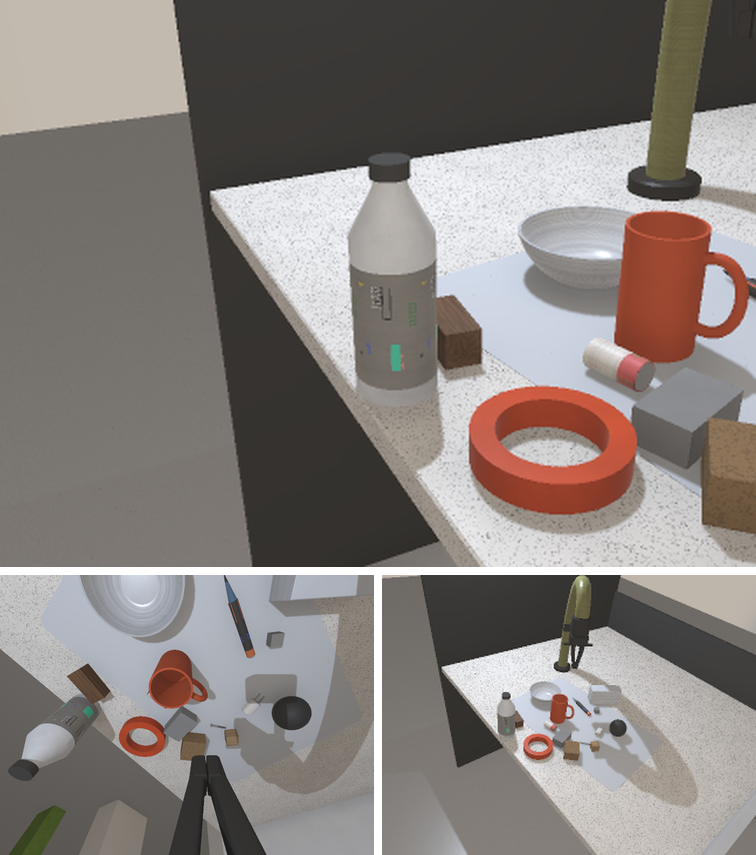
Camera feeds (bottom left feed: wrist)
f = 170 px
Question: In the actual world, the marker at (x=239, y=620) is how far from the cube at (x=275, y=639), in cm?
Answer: 7.1 cm

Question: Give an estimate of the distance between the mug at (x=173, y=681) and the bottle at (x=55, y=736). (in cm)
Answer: 22.3 cm

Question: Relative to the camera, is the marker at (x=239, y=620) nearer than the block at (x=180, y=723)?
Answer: yep

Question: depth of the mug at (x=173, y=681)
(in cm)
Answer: 35.6 cm

